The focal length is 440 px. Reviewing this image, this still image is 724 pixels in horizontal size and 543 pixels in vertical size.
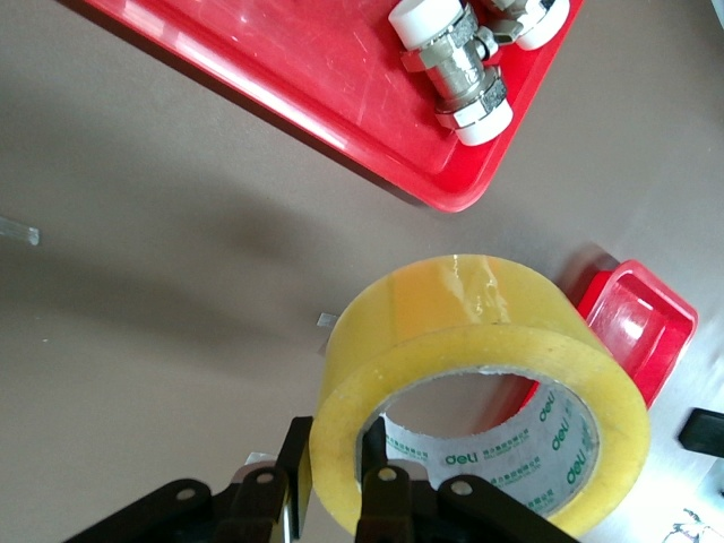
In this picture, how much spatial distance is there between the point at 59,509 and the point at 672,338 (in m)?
0.707

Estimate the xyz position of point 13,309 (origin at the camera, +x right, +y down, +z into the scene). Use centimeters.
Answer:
(-19.9, 1.9, 24.6)

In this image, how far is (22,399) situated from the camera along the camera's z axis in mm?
264

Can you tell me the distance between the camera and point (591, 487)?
0.483 feet

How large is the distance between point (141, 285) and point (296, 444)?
7.31 inches

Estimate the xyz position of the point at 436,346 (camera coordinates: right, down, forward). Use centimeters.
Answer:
(2.0, 2.0, 12.4)

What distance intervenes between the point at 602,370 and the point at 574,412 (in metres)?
0.040

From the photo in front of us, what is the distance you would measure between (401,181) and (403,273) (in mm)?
163

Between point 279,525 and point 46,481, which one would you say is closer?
point 279,525

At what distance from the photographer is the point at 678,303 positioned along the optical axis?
0.547 meters

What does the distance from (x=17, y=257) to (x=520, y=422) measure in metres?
0.274

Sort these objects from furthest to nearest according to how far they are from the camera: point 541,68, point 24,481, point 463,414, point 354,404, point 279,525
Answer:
point 463,414, point 541,68, point 24,481, point 354,404, point 279,525

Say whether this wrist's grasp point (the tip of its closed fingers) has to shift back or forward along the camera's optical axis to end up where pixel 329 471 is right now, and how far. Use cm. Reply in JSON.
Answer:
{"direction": "back", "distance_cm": 1.9}

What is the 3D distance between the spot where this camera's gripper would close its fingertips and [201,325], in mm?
174

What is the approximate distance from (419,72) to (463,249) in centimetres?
15.4

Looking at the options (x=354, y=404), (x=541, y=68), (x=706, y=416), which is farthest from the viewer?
(x=706, y=416)

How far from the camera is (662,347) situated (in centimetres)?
60.4

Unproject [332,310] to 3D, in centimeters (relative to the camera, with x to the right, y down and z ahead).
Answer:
(-2.7, 2.7, 34.8)

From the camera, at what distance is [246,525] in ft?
0.298

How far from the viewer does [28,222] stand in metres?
0.235

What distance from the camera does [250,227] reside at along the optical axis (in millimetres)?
294

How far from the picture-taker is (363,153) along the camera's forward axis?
0.289 m

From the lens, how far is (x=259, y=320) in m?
0.322

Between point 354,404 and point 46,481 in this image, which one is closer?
point 354,404

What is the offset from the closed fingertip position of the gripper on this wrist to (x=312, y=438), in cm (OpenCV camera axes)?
(-0.7, -1.0, -2.4)

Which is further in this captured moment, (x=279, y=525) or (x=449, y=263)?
(x=449, y=263)

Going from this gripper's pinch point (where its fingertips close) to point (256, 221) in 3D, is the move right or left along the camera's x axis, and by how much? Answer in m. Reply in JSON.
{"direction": "left", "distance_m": 0.063}
